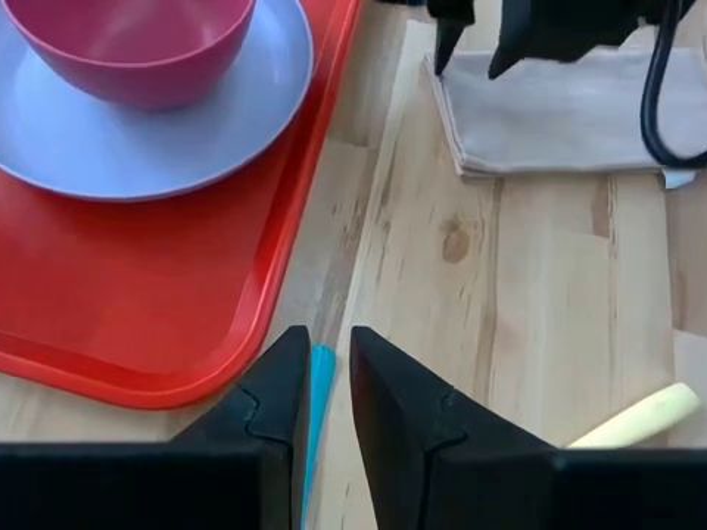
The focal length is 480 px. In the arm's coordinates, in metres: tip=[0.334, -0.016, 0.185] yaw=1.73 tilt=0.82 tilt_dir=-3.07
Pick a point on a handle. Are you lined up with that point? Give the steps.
Handle: at (666, 407)
Going straight down, the gripper lands at: (281, 446)
Offset right in the picture ~ 0.232 m
Offset up in the picture ~ 0.023 m
Picture right, in the arm's axes = (cos(yaw), sin(yaw)) = (cos(1.73), sin(1.73)) = (-0.159, 0.987)
Picture up, in the arm's axes = (-sin(yaw), cos(yaw)) = (-0.987, -0.159)
Move = offset right * picture right + offset up * picture up = 0.232 * (-0.159, 0.987) + 0.023 * (-0.987, -0.159) = (-0.060, 0.225) m
Goal = tip + move = (0.334, -0.016) + (-0.060, 0.225) = (0.274, 0.209) m
Length of the move = sqrt((-0.060)**2 + 0.225**2) = 0.233 m
Lined up (within 0.02 m)? 0.233 >= 0.02, so no
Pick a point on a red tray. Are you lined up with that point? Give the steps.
Red tray: at (100, 299)
Going straight down, the gripper lands at: (281, 446)
Offset right in the picture ~ -0.112 m
Offset up in the picture ~ 0.083 m
Picture right, in the arm's axes = (cos(yaw), sin(yaw)) = (cos(1.73), sin(1.73)) = (-0.159, 0.987)
Picture up, in the arm's axes = (-sin(yaw), cos(yaw)) = (-0.987, -0.159)
Move = offset right * picture right + offset up * picture up = -0.112 * (-0.159, 0.987) + 0.083 * (-0.987, -0.159) = (-0.064, -0.124) m
Goal = tip + move = (0.334, -0.016) + (-0.064, -0.124) = (0.270, -0.140) m
Length of the move = sqrt((-0.064)**2 + (-0.124)**2) = 0.140 m
Lined up (within 0.02 m)? 0.140 >= 0.02, so no
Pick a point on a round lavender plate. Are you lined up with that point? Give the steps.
Round lavender plate: at (93, 149)
Going straight down, the gripper lands at: (281, 446)
Offset right in the picture ~ -0.132 m
Offset up in the picture ~ 0.186 m
Picture right, in the arm's axes = (cos(yaw), sin(yaw)) = (cos(1.73), sin(1.73)) = (-0.159, 0.987)
Picture up, in the arm's axes = (-sin(yaw), cos(yaw)) = (-0.987, -0.159)
Move = offset right * picture right + offset up * picture up = -0.132 * (-0.159, 0.987) + 0.186 * (-0.987, -0.159) = (-0.163, -0.160) m
Goal = tip + move = (0.334, -0.016) + (-0.163, -0.160) = (0.171, -0.176) m
Length of the move = sqrt((-0.163)**2 + (-0.160)**2) = 0.228 m
Lined up (within 0.02 m)? 0.228 >= 0.02, so no
